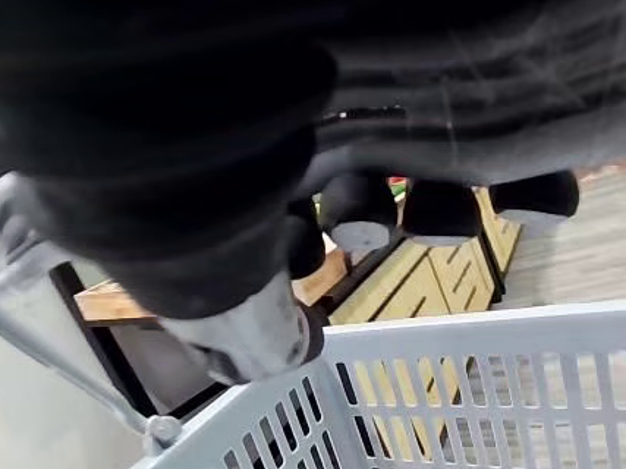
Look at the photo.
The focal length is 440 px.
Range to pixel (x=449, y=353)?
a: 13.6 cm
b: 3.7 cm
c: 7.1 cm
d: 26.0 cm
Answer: d: 26.0 cm
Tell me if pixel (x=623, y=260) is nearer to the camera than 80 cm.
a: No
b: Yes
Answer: a: No
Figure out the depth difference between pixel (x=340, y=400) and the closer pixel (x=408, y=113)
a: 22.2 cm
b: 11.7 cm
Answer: a: 22.2 cm
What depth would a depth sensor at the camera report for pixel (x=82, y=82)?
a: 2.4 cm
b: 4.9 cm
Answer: b: 4.9 cm
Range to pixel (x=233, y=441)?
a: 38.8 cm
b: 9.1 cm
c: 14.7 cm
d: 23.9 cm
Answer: d: 23.9 cm
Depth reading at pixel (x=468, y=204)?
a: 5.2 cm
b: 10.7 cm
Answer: b: 10.7 cm
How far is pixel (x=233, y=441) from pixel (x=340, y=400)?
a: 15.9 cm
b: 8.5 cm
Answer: b: 8.5 cm
